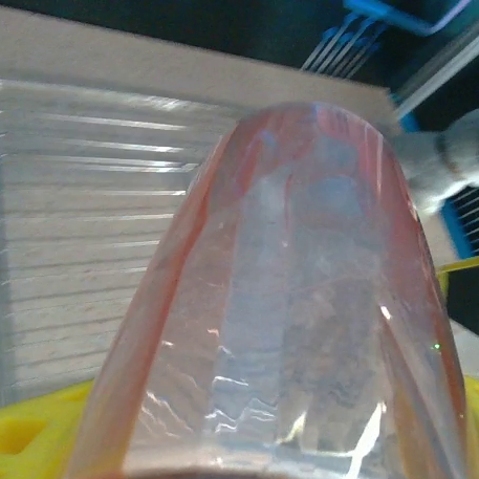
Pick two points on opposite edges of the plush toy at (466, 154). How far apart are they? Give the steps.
Physical size ≈ 10.3 cm
Edges: (454, 122), (478, 185)
Size in the image = √((478 − 454)² + (185 − 122)²) = 67 px
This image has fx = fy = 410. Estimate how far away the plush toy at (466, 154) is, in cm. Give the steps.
Depth = focal length × physical size / size in the image = 410 × 10.3 / 67 = 63.0 cm
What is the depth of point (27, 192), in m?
0.42
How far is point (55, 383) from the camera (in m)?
0.37
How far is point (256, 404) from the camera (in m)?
0.06
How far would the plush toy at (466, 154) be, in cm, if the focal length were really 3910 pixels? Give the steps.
Depth = focal length × physical size / size in the image = 3910 × 10.3 / 67 = 601.1 cm
